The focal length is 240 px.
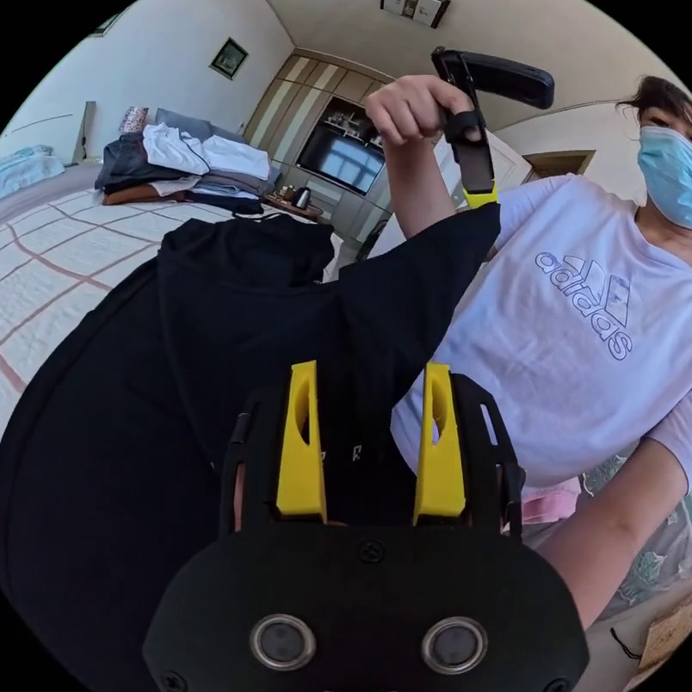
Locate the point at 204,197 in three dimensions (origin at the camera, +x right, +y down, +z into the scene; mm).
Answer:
(-518, -547, 708)

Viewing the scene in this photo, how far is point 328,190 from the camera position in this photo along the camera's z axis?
11.383 feet

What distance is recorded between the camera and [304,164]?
3253 millimetres

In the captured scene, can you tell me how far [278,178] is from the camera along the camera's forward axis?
324.3 cm

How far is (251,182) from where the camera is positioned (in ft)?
2.43

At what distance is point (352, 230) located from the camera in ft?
12.44

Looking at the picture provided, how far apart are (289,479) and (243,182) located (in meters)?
0.98

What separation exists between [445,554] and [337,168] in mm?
4369

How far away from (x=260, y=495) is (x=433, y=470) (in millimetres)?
54

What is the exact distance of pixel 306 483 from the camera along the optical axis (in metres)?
0.07

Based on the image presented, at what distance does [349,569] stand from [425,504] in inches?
1.14

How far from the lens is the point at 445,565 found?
37 mm

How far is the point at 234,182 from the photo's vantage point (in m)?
0.71

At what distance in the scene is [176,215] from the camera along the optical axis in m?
0.54

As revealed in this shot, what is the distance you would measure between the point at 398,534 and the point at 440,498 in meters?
0.02

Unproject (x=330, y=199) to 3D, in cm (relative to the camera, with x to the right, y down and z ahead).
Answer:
(-28.0, -237.6, 354.1)

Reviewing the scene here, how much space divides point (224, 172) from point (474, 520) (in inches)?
39.93

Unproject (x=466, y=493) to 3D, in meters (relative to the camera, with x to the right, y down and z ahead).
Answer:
(0.036, 0.043, 0.058)
